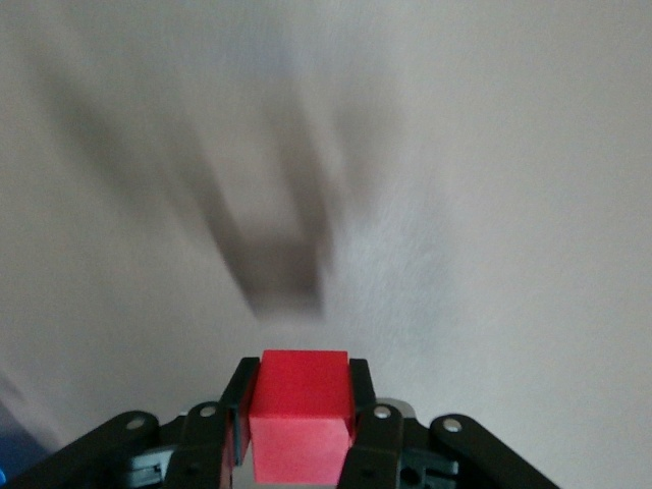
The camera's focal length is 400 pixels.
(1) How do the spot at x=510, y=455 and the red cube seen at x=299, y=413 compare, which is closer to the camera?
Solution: spot at x=510, y=455
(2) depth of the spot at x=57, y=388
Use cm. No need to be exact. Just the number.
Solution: 23
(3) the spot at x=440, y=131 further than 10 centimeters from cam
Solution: Yes.
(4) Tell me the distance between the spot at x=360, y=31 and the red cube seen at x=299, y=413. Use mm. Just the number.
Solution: 139
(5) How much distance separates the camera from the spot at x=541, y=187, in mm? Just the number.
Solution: 177
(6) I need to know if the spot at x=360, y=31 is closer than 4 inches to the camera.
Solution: No.
